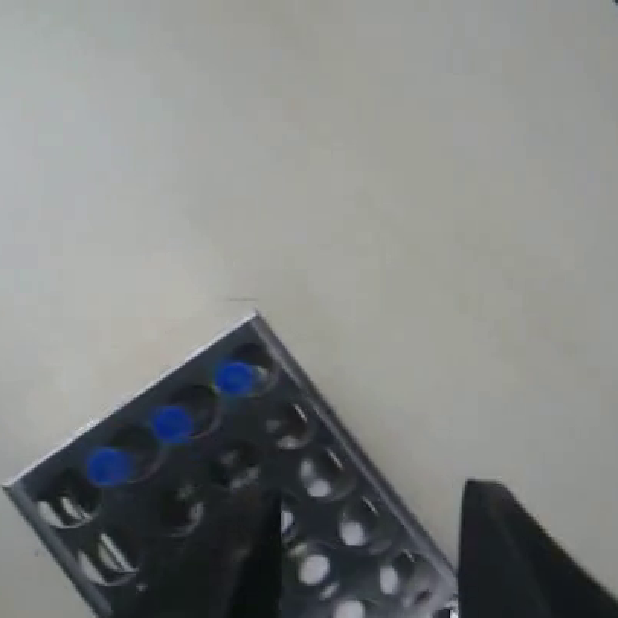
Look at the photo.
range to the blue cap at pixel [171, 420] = 24.6 cm
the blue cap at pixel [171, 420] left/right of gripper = left
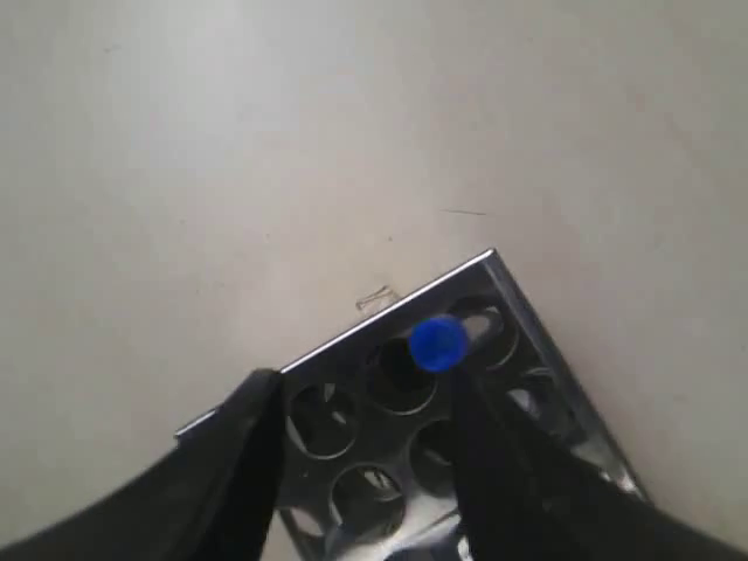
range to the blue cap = 13.0 cm
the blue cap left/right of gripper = right
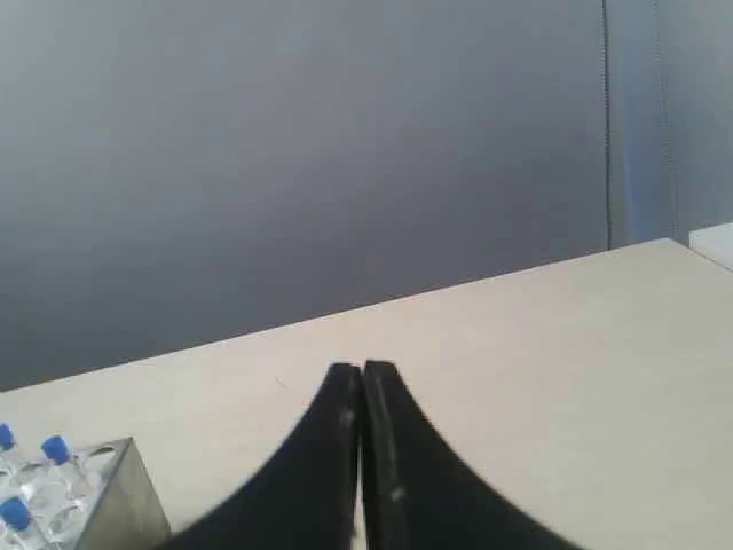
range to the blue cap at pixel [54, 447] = 35.3 cm
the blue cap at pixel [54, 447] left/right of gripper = left
